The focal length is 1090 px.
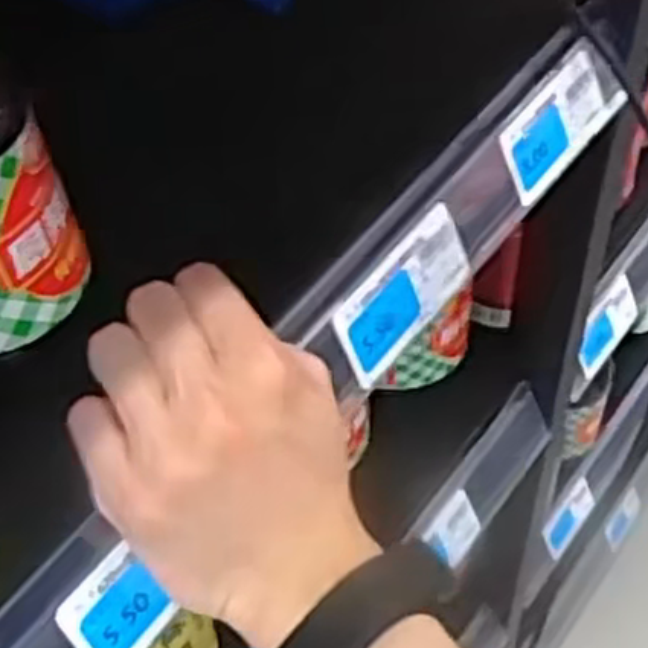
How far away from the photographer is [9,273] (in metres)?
0.355

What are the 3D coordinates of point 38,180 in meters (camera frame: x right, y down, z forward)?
(-0.094, -0.047, 0.351)

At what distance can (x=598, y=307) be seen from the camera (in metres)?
0.840

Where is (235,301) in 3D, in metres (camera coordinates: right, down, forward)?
(-0.029, -0.008, 0.350)

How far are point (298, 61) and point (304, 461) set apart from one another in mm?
323

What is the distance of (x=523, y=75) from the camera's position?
48.5 cm

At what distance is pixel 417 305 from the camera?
451 millimetres

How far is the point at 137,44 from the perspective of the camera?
583 mm

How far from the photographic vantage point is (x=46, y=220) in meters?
0.361

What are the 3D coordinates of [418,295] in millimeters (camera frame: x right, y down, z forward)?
(38, -12, 452)

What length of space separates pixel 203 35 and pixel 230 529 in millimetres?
334

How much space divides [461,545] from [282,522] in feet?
1.307

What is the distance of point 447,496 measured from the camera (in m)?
0.722

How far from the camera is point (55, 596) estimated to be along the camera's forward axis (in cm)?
34.6

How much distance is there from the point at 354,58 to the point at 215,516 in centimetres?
34.9

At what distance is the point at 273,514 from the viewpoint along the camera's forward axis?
34.7 centimetres

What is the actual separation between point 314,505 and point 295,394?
39mm

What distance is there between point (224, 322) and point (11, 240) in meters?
0.075
